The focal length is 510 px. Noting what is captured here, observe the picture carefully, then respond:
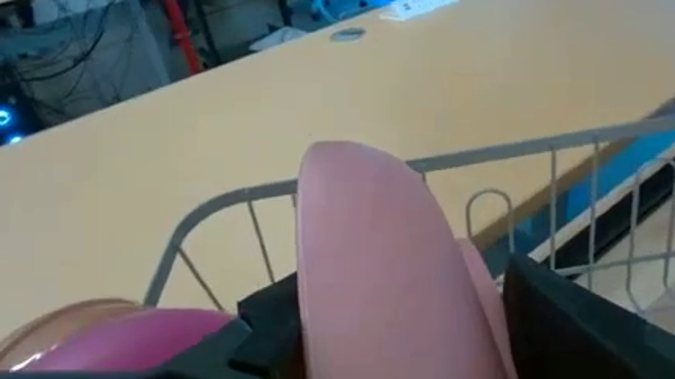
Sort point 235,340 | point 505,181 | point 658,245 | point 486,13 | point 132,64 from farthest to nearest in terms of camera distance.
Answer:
point 132,64 → point 486,13 → point 505,181 → point 658,245 → point 235,340

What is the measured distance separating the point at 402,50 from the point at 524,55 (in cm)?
22.2

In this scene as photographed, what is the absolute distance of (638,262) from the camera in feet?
1.269

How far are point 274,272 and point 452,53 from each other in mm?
558

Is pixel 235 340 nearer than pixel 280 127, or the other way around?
pixel 235 340

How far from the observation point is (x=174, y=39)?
2.922m

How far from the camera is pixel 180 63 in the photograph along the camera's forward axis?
116.64 inches

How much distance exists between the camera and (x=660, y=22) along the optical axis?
2.604ft

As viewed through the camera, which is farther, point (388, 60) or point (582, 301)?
point (388, 60)

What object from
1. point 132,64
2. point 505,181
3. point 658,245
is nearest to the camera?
point 658,245

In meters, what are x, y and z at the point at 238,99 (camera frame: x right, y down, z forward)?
(-0.169, -0.156, 0.882)

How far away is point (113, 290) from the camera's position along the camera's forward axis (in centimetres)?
50.0

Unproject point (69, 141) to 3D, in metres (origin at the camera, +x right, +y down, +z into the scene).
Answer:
(-0.453, -0.082, 0.878)

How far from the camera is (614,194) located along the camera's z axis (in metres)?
0.447

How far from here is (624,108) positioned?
58.9 cm

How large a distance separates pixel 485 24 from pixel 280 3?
279.8 centimetres

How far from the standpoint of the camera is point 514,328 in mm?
95

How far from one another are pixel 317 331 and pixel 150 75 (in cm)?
308.4

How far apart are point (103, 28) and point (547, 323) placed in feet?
10.055

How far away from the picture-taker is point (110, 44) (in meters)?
2.785

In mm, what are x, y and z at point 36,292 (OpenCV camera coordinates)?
(-304, 105, 525)

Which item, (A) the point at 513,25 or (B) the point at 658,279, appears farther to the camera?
(A) the point at 513,25

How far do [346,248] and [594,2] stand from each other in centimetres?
105.3
